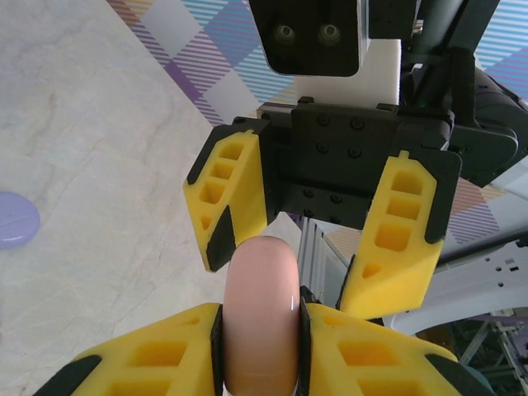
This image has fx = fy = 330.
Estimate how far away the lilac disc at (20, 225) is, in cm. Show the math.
Real size ~ 4.3 cm
Edge pixels: (20, 195), (20, 245)
Size in pixels = 245 - 195 = 50 px
Distance from the camera = focal length * real size / size in pixels = 330 * 4.3 / 50 = 28.4 cm
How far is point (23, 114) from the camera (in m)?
0.331
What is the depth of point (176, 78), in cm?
66.0
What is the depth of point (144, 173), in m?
0.428
